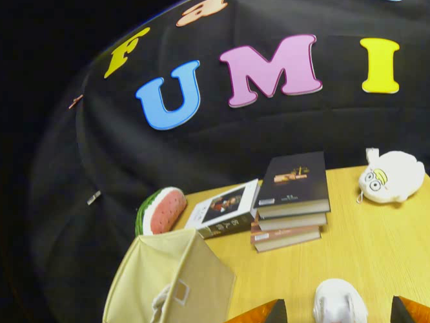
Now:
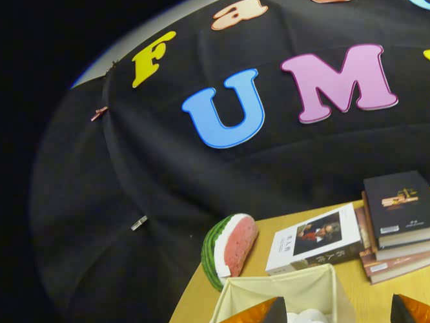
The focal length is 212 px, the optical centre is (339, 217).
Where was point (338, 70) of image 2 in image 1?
[268, 60]
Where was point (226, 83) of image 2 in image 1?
[172, 73]
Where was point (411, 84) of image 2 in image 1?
[344, 72]
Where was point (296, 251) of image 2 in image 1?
[204, 220]
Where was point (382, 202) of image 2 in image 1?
[274, 178]
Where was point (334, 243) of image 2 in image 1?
[231, 213]
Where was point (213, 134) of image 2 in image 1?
[157, 118]
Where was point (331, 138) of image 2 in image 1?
[256, 121]
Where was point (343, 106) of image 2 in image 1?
[269, 92]
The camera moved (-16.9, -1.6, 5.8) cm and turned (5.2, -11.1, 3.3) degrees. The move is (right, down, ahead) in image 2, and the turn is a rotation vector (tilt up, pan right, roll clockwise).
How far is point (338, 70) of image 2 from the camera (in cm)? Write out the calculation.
Same point in image 1: (268, 60)
Lens distortion: too large to triangulate
Depth by eye ≈ 53.2 cm
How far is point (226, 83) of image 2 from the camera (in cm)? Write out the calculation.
Same point in image 1: (172, 73)
Lens distortion: too large to triangulate
Depth by eye ≈ 51.4 cm
